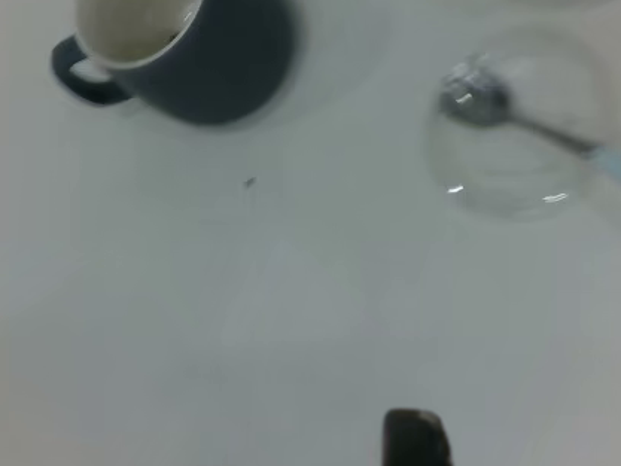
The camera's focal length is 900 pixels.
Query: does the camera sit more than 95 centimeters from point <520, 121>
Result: No
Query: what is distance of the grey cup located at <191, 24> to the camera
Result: 40.4 centimeters
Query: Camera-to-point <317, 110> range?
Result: 47.2 centimeters
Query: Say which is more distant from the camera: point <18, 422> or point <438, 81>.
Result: Point <18, 422>
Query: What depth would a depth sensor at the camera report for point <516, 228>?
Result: 41.7 centimeters
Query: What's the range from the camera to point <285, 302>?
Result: 46.2 centimeters
